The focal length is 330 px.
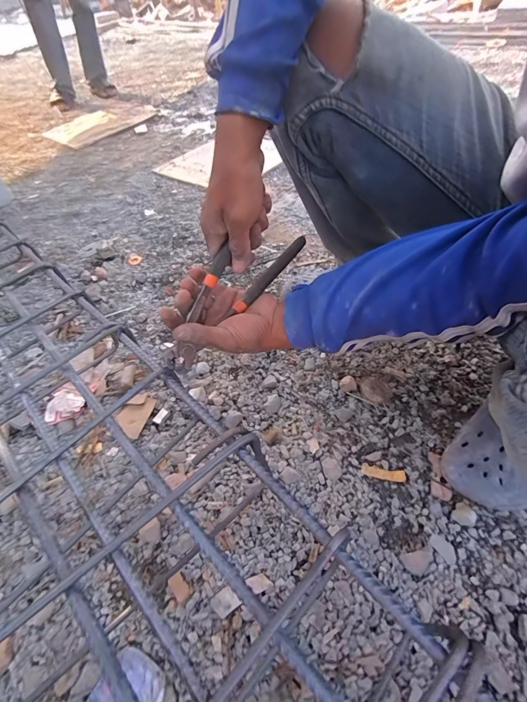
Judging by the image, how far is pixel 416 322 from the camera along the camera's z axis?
286 millimetres

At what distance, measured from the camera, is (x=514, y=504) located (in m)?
0.393

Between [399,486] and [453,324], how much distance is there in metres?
0.281

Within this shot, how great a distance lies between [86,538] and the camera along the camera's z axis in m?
0.450

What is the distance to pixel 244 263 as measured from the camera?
1.143ft

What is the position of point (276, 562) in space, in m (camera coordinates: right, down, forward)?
(0.016, 0.263, 0.409)

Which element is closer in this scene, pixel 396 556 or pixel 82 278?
pixel 396 556

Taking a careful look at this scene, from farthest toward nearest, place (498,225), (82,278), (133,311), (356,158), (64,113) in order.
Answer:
(64,113) > (82,278) > (133,311) > (356,158) > (498,225)

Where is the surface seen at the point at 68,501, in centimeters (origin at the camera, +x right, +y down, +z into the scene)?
(-28.0, 21.7, 47.5)

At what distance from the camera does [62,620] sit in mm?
389

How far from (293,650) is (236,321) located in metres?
0.276

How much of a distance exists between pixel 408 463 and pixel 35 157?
73.76 inches

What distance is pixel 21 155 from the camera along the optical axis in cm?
151.2

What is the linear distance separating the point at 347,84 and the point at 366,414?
1.373ft

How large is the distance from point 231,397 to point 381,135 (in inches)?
16.47

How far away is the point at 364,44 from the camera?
12.09 inches

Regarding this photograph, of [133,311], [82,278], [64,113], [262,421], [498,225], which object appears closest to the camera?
[498,225]

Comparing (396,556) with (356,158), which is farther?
(396,556)

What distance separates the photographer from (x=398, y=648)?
1.142 feet

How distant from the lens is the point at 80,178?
4.141ft

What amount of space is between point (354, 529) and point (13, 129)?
2485 mm

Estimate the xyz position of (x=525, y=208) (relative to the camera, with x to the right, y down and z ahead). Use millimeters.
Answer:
(183, -100, 231)

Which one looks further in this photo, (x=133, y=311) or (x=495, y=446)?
(x=133, y=311)
